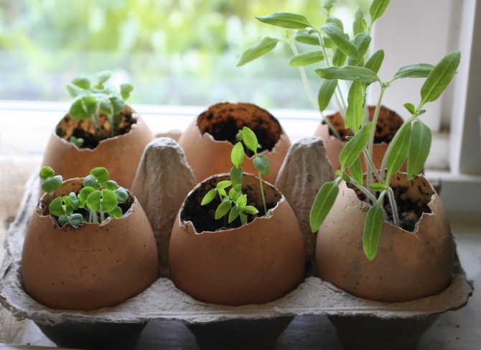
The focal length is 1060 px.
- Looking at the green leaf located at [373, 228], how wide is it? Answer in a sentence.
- The width across the green leaf located at [373, 228] works out to 0.5 cm.
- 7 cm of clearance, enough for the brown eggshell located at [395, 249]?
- Yes
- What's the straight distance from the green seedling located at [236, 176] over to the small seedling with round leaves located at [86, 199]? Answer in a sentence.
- As the crow flies, the green seedling located at [236, 176] to the small seedling with round leaves located at [86, 199] is 4.9 cm.
